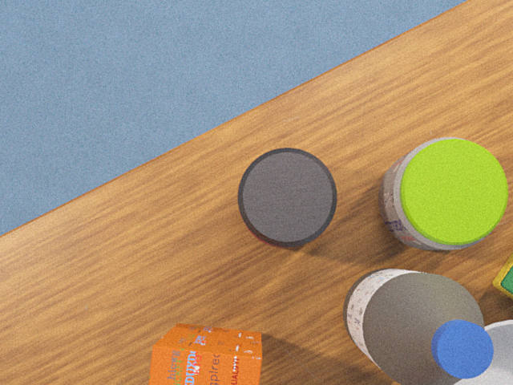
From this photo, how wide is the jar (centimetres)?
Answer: 8.3 centimeters.
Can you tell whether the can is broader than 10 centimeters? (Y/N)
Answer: N.
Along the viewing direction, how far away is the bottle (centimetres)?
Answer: 56.7 centimeters.
